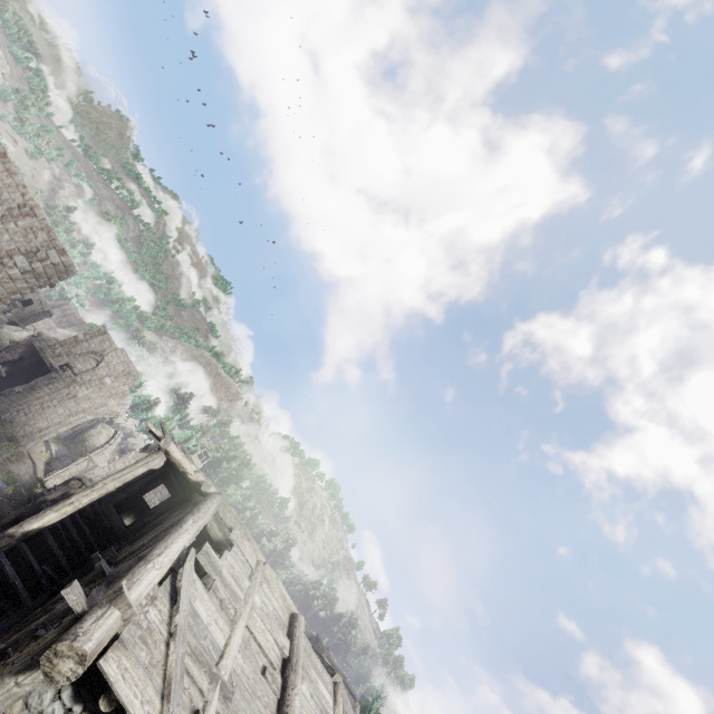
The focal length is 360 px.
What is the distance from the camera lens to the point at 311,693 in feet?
32.4

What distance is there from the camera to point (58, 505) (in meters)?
9.61

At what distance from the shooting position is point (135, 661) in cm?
575

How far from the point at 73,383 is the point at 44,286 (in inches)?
700

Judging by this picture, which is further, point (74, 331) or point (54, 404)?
point (74, 331)

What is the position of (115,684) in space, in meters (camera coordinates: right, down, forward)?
(-3.56, 4.82, 5.26)

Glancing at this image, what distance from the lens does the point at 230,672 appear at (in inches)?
297

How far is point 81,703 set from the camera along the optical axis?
5414mm

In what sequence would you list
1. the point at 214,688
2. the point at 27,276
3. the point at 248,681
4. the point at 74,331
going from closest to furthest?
the point at 214,688, the point at 248,681, the point at 27,276, the point at 74,331

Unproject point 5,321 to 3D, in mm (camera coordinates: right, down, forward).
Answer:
(-18871, -1884, 19141)

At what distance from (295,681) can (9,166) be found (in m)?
23.6

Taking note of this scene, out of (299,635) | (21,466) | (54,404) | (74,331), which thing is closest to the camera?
(299,635)

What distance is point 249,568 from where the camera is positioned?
34.9 feet

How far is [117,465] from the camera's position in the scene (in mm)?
35406

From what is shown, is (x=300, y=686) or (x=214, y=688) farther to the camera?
(x=300, y=686)

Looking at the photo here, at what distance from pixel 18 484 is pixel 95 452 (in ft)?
22.9

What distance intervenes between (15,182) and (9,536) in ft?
53.5

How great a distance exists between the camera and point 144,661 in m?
5.90

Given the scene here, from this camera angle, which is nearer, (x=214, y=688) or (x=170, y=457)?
(x=214, y=688)

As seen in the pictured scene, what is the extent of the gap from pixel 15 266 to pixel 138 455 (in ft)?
85.3

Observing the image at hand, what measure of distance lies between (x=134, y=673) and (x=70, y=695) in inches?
33.6

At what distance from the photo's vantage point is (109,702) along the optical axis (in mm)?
5309

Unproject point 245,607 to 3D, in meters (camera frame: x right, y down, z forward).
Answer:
(-2.85, 6.44, 9.18)
